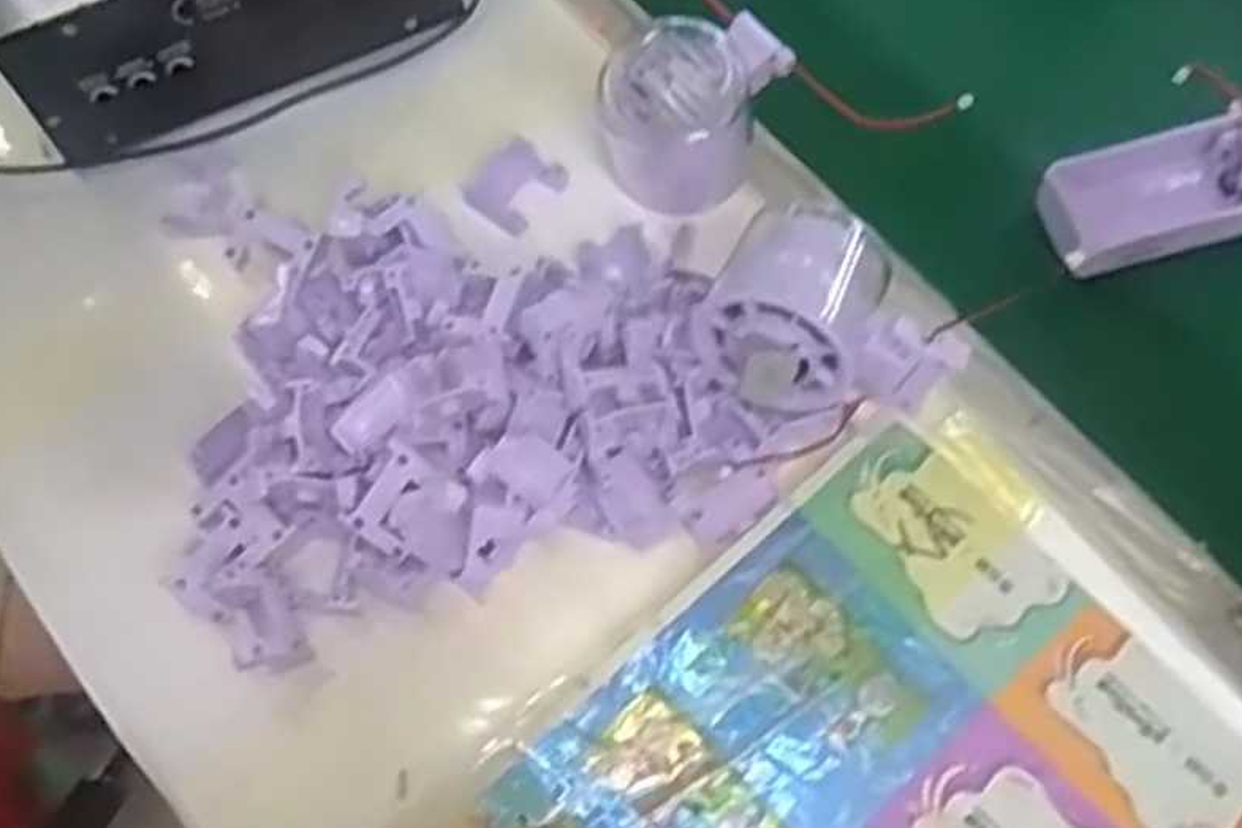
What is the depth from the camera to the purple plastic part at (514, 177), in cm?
48.5
